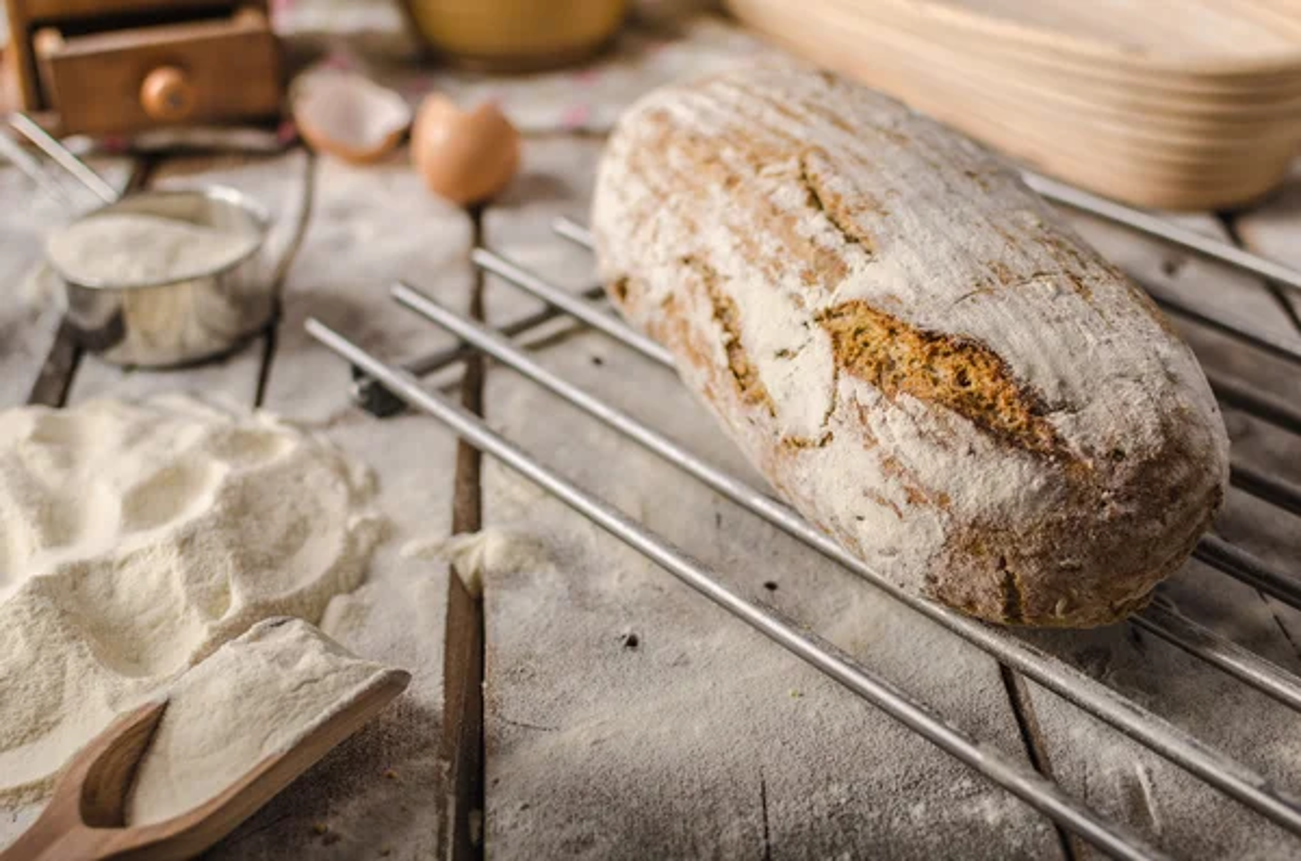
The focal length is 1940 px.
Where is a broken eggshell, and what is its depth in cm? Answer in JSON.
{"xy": [348, 116], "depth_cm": 88.9}
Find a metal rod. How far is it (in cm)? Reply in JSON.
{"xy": [445, 358], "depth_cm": 69.9}
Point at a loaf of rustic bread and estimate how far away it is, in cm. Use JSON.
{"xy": [913, 343], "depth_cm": 55.9}
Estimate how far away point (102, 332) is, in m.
0.706
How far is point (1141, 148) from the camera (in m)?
0.793
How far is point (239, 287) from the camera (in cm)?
71.8
